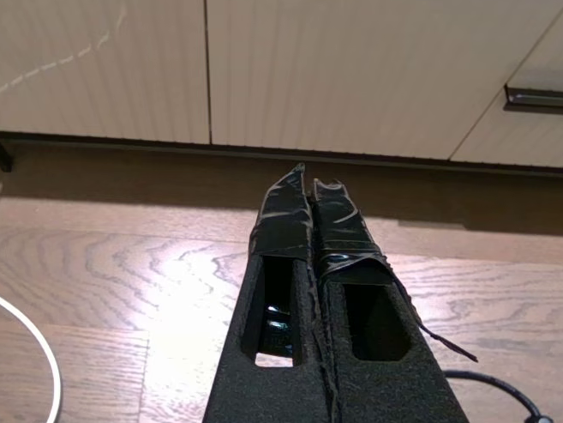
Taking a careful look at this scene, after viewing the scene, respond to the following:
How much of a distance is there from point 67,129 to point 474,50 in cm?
47.0

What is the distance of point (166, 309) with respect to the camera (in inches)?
29.84

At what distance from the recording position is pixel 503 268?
32.34 inches

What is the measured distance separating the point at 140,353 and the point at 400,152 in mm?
424

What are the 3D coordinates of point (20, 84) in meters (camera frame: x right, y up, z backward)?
(-0.282, 0.137, -0.599)

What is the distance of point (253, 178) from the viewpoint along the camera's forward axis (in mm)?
843

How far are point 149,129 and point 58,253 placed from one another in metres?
0.234

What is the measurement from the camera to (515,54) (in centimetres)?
54.5

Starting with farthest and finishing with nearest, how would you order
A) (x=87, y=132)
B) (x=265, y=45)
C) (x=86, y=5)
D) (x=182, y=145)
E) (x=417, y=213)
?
1. (x=417, y=213)
2. (x=182, y=145)
3. (x=87, y=132)
4. (x=265, y=45)
5. (x=86, y=5)

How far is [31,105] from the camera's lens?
0.635 meters

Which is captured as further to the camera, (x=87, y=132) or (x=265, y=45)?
(x=87, y=132)

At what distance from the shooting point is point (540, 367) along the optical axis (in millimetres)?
769

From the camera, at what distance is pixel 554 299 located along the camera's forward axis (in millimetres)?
809

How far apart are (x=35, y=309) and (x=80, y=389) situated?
12.5cm

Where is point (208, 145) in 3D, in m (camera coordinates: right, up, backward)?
(-0.099, 0.089, -0.764)

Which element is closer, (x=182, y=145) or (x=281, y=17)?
(x=281, y=17)

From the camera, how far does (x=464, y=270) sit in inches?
32.09

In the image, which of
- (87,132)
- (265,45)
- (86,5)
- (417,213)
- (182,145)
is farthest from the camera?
(417,213)

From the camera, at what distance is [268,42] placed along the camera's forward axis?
1.757ft

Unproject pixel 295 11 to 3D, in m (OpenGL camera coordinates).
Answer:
(0.011, 0.174, -0.498)

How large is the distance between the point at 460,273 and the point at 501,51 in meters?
0.364

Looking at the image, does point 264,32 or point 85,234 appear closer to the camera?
point 264,32

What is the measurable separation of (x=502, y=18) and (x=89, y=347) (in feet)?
1.985
